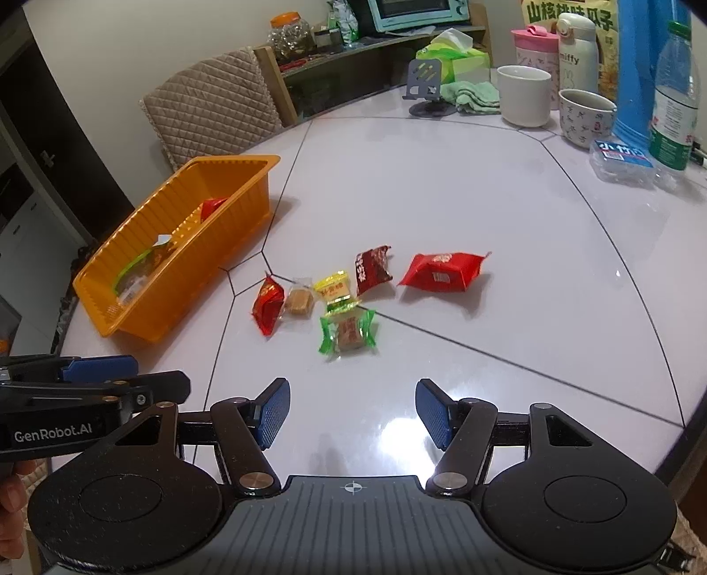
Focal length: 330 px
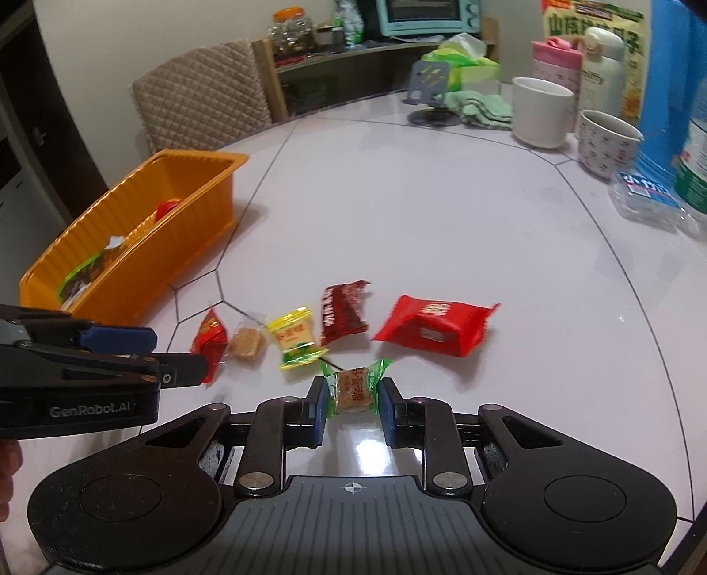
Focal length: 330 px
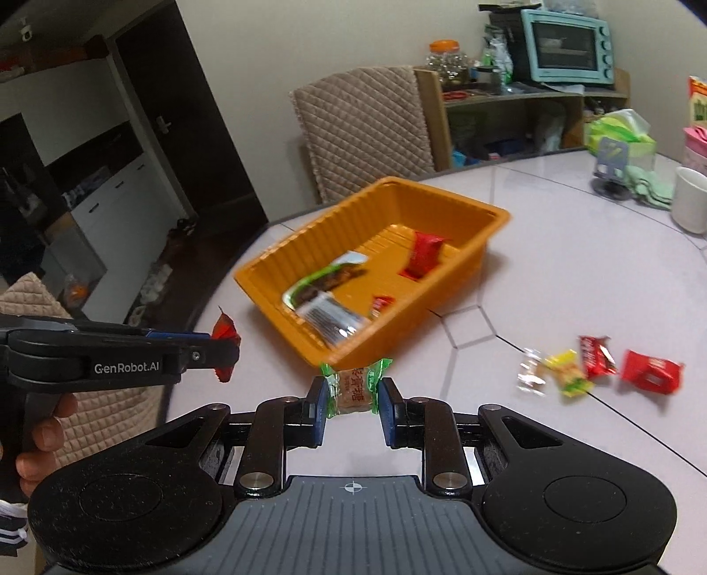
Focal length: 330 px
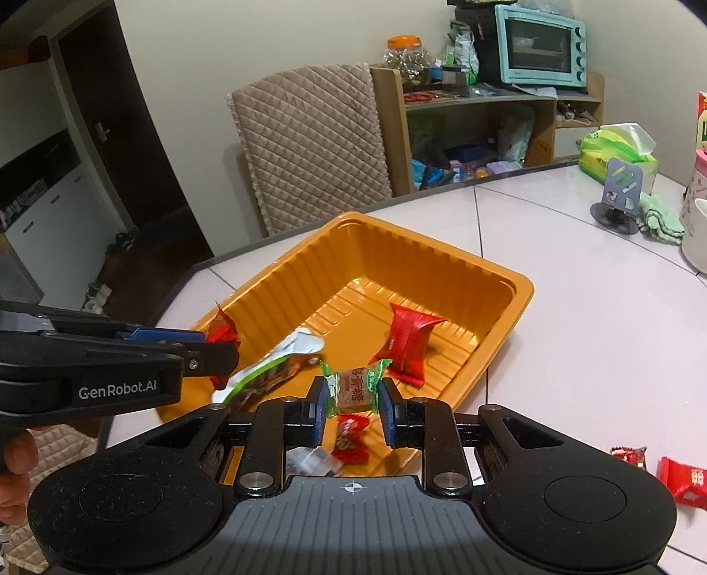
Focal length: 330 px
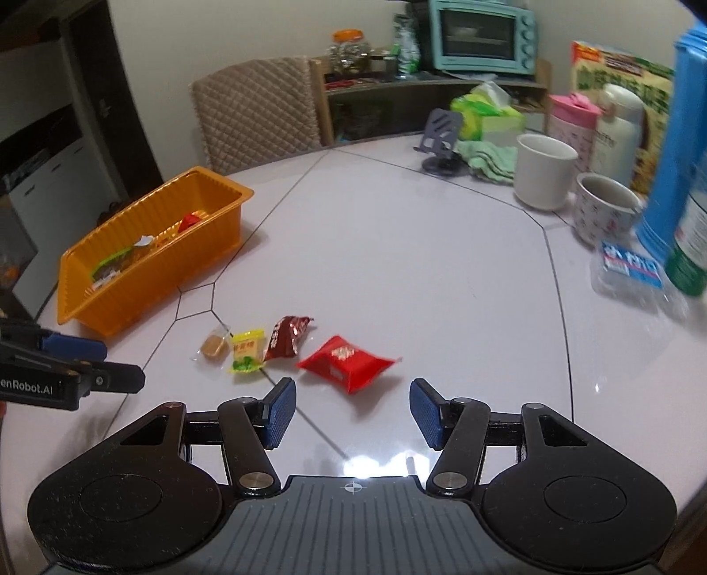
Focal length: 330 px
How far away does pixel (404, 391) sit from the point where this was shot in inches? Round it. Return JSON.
{"answer_in": 9}

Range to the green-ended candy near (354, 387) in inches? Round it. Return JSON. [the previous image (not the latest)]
{"answer_in": 5}

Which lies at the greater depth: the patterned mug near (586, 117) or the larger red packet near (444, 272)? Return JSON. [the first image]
{"answer": "patterned mug"}

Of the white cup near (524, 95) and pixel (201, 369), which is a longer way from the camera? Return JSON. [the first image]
{"answer": "white cup near (524, 95)"}

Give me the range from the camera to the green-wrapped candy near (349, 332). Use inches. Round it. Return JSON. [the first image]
{"answer_in": 10}

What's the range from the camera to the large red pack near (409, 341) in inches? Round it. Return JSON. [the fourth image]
{"answer_in": 10}

